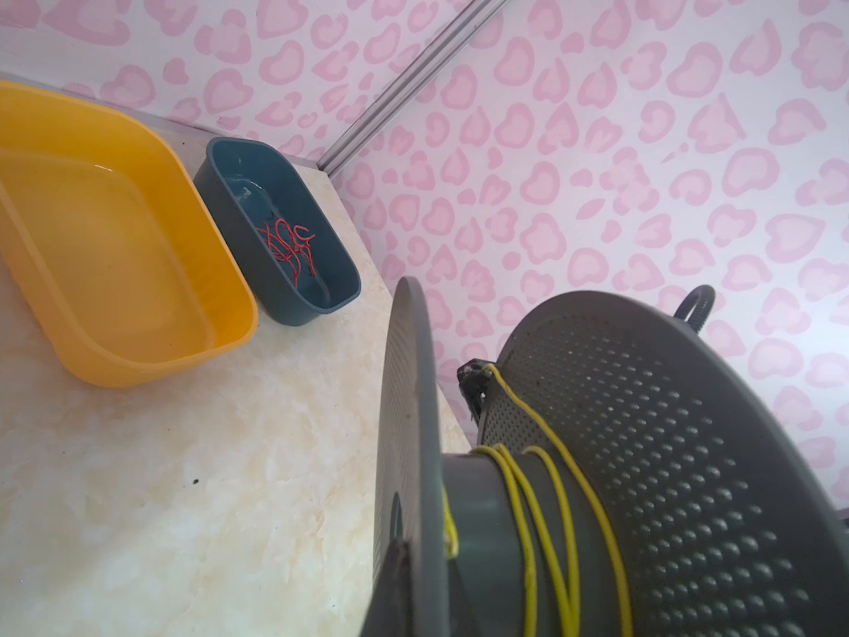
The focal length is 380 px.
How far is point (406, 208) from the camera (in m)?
0.824
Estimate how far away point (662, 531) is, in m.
0.090
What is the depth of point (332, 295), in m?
0.613
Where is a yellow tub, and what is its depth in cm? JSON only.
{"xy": [98, 221], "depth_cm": 37.4}
